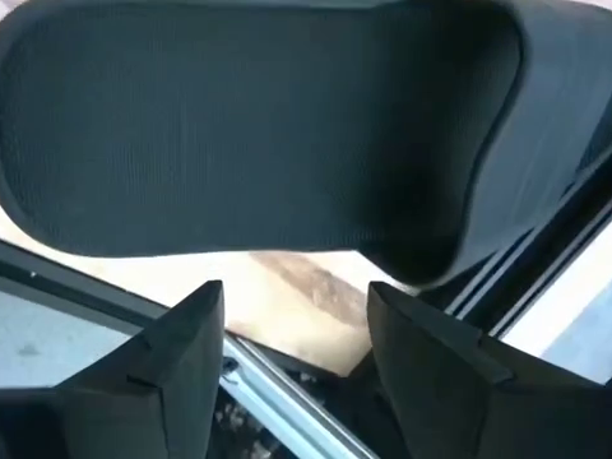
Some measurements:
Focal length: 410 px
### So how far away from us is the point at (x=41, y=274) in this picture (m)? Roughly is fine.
0.15

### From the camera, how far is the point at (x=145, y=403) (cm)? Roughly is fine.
5

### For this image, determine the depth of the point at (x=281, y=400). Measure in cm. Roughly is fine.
20

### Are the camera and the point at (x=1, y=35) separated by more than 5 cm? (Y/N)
Y

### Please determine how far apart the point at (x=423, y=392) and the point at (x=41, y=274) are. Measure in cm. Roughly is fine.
14

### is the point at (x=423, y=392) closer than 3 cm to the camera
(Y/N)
N

